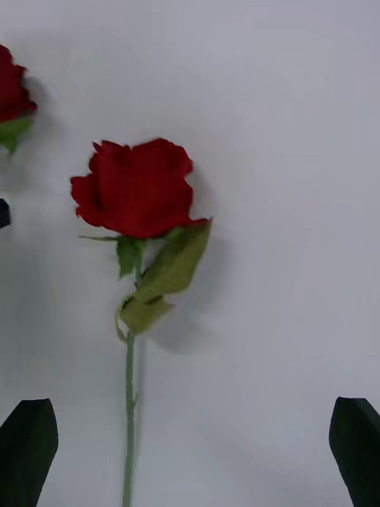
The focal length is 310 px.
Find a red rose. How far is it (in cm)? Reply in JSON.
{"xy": [150, 188], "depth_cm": 18.8}
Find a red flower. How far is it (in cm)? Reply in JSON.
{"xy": [13, 99], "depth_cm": 24.5}
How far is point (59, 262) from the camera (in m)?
0.274
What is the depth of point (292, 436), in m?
0.227
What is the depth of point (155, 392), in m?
0.256
